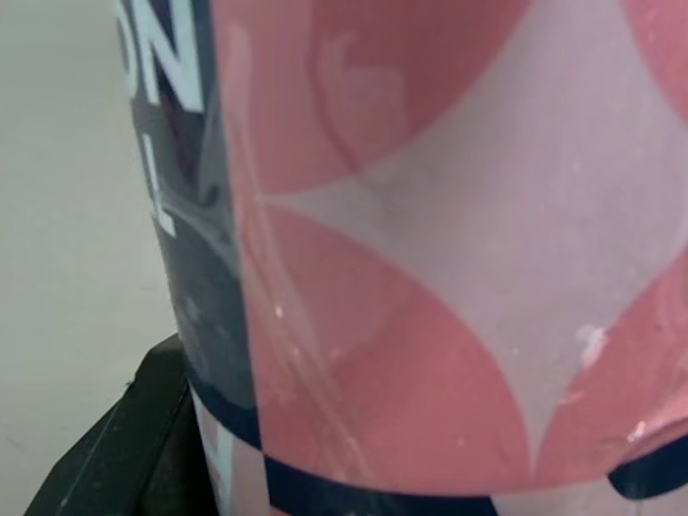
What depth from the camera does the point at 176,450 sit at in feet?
0.213

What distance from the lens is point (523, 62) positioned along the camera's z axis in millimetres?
47

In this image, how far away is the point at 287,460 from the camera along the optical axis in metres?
0.057

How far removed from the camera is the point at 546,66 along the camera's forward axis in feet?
0.155

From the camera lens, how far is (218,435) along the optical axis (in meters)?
0.061

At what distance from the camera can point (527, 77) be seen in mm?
47

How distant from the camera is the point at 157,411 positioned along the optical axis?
67mm

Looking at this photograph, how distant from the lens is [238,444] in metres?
0.059
